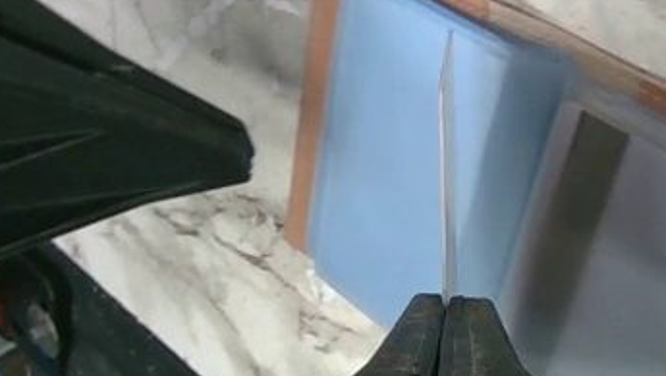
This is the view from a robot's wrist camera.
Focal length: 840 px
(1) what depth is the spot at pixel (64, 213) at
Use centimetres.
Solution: About 23.0 centimetres
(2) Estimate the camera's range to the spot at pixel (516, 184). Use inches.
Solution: About 7.6 inches
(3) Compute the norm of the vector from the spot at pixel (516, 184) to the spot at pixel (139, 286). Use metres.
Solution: About 0.235 metres
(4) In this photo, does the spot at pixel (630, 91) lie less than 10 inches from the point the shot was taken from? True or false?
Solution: True
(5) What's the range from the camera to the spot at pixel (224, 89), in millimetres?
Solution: About 293 millimetres
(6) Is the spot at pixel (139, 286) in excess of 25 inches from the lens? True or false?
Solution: False
